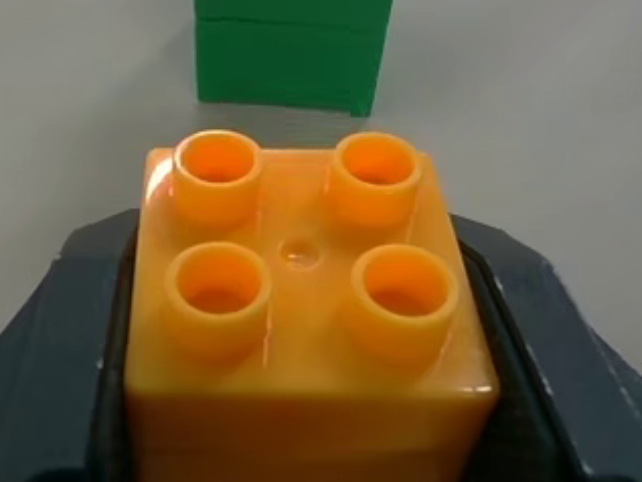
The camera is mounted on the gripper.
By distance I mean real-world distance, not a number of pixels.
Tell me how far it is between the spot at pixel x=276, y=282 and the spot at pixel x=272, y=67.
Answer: About 7.4 cm.
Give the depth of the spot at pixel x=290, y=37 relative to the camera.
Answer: About 13.4 cm.
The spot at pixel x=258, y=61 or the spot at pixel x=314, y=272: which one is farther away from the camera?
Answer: The spot at pixel x=258, y=61.
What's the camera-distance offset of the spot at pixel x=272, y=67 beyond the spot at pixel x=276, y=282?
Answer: About 6.5 cm.
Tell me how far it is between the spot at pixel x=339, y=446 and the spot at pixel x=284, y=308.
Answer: About 1.3 cm.
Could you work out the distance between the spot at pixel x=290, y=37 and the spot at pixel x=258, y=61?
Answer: About 0.8 cm.
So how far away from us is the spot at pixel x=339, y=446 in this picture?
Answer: About 7.2 cm.
